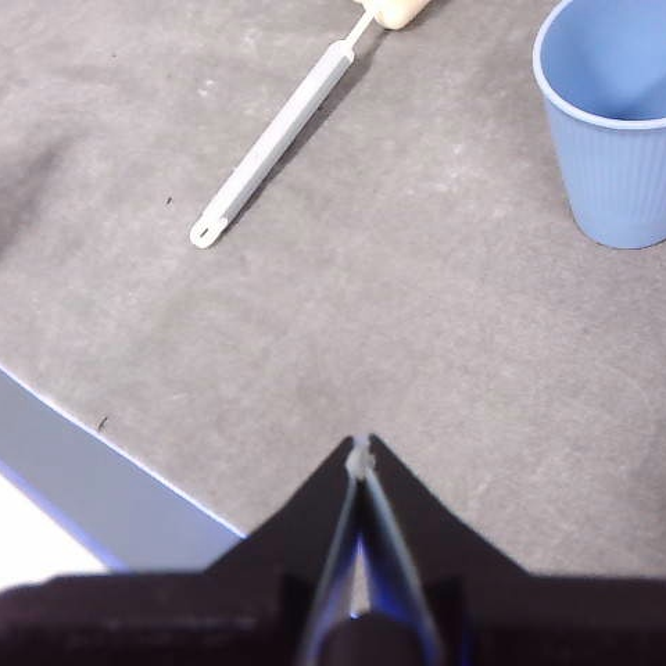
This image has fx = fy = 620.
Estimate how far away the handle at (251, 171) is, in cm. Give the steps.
Actual span ≈ 16.8 cm
Edges: (195, 245), (349, 43)
Span in the image = sqrt((349 - 195)^2 + (245 - 43)^2) = 254 px
Depth = focal length * actual span / span in the image = 620 * 16.8 / 254 = 41.0 cm
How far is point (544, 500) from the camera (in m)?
0.287
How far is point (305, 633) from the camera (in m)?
0.072
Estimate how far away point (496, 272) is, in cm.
33.9
